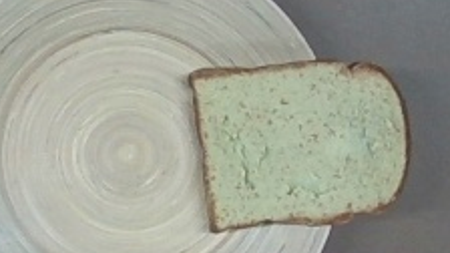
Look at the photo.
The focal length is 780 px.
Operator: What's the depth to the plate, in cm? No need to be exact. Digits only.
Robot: 56
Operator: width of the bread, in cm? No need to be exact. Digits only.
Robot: 14
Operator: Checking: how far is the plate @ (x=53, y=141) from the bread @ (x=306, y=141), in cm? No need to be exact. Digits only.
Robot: 18
